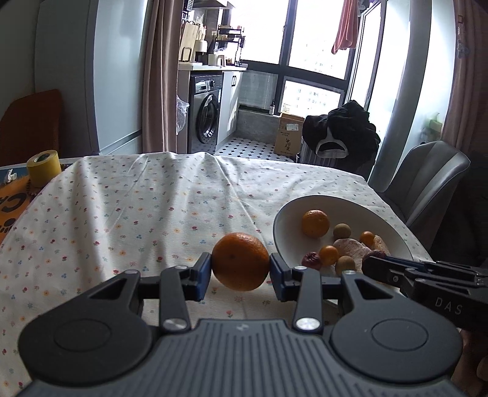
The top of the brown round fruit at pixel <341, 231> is 0.029 meters above the work surface.
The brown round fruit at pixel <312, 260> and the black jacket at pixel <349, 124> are 1.068 meters apart.
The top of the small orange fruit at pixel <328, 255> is 0.040 meters above the work surface.
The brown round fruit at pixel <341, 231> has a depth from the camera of 0.299 meters.
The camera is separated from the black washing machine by 1.617 meters.
